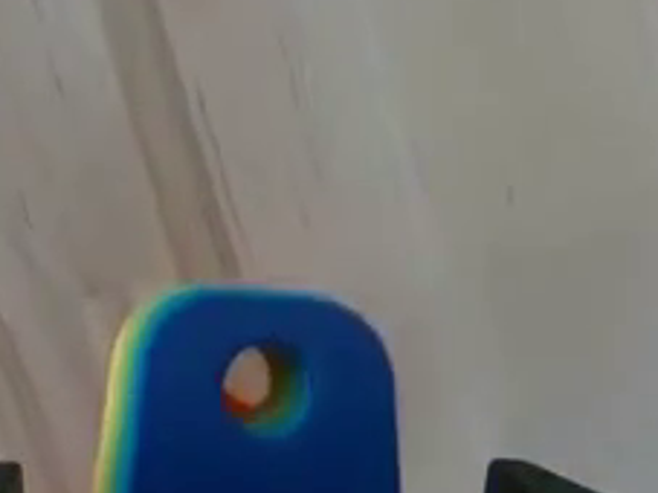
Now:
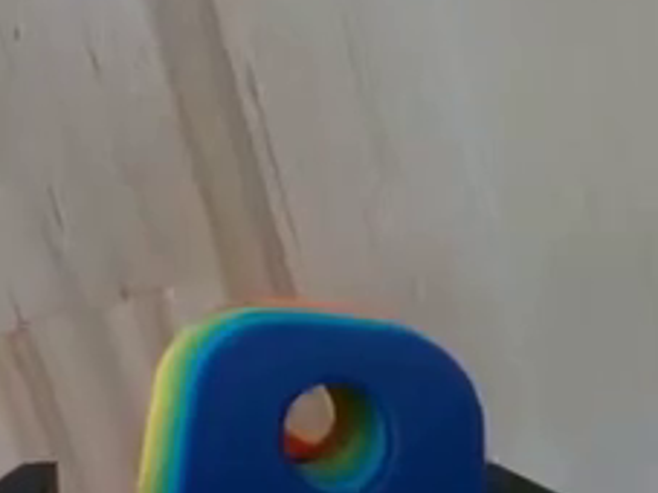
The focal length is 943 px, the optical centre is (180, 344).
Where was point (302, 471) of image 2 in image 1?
[241, 425]
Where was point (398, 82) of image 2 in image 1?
[331, 98]
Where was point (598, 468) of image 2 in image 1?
[522, 440]
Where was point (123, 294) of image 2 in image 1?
[90, 293]
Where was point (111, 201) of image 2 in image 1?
[78, 210]
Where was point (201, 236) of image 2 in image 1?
[159, 239]
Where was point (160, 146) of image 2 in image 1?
[121, 159]
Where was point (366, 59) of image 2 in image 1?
[302, 78]
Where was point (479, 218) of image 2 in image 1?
[407, 218]
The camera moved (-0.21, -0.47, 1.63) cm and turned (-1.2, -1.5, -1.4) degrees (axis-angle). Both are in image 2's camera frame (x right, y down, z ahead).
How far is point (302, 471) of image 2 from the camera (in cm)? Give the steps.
In image 1: (241, 425)
Lens distortion: small
Corrected for the turn = (241, 425) rotated by (1.2, 1.5, 1.4) degrees = (264, 407)
Parallax in y = 407 - 471 = -64 px
Pixels from centre = 407 - 344 = 63 px
Depth = (focal length * move down - pixels from centre * move ahead) / parallax = (943 * (-0.47) - 63 * 1.63) / (-64) = (-443.21 - 102.69) / (-64) = -545.9 / (-64) = 8.5 cm
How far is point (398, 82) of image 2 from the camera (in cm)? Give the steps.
In image 1: (331, 98)
Lens distortion: small
Corrected for the turn = (331, 98) rotated by (1.2, 1.5, 1.4) degrees = (364, 80)
Parallax in x = 364 - 398 = -34 px
Pixels from centre = 364 - 180 = 184 px
Depth = (focal length * move right - pixels from centre * move ahead) / parallax = (943 * (-0.21) - 184 * 1.63) / (-34) = (-198.03 - 299.92) / (-34) = -497.95 / (-34) = 14.6 cm
